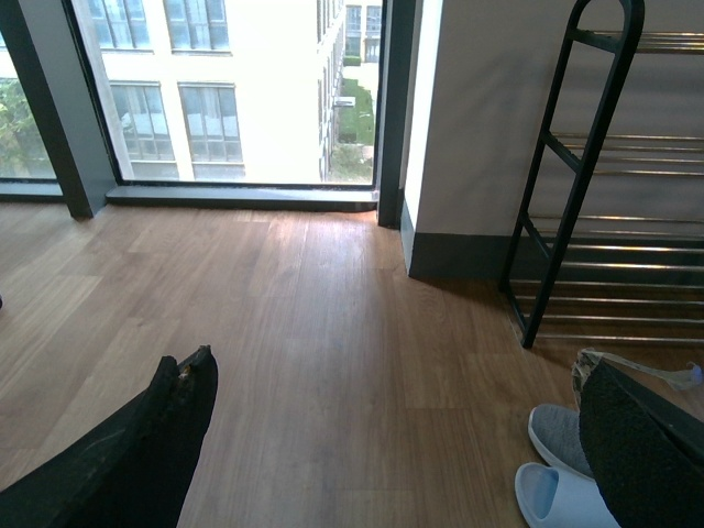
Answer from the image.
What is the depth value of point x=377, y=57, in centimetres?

121.0 cm

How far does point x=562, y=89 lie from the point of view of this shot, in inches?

28.9 in

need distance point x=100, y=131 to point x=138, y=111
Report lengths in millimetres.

124 mm

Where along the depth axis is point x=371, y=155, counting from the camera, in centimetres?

137.4 cm

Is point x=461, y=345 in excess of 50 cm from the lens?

yep

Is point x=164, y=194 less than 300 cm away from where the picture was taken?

yep

